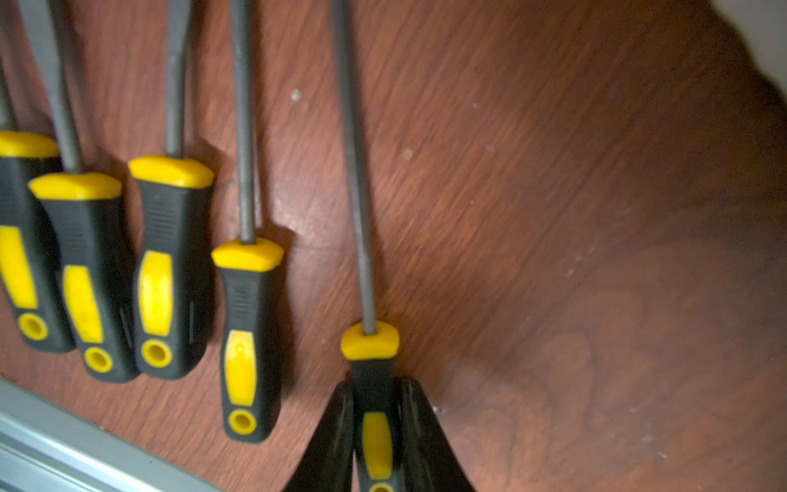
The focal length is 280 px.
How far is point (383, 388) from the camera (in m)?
0.081
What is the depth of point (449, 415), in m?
0.097
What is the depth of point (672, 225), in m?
0.075
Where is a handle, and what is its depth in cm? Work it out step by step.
Location: (80, 199)
Opposite edges: (71, 174), (133, 378)
Size in pixels = sqrt((133 - 71)^2 + (378 - 174)^2) = 213 px
Physical size: about 5.8 cm
Depth = focal length * physical size / size in pixels = 280 * 5.8 / 213 = 7.6 cm
